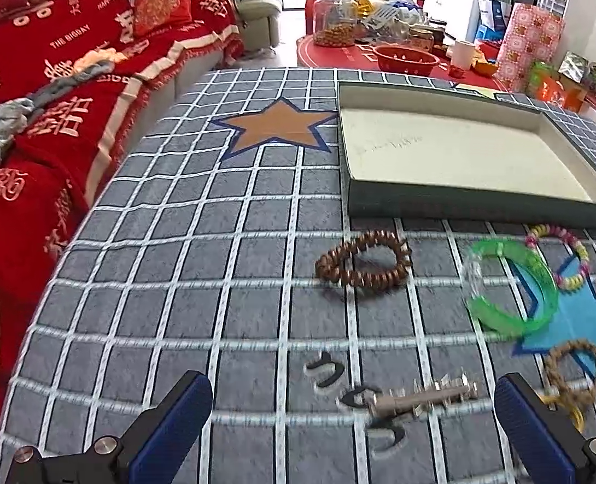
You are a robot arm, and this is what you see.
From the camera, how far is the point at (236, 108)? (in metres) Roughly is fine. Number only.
0.40
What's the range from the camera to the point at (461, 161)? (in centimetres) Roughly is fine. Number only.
30
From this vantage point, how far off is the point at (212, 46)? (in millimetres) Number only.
1636
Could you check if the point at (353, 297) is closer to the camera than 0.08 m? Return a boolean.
False
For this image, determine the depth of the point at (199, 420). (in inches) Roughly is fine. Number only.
4
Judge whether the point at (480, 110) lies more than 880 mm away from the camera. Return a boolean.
False
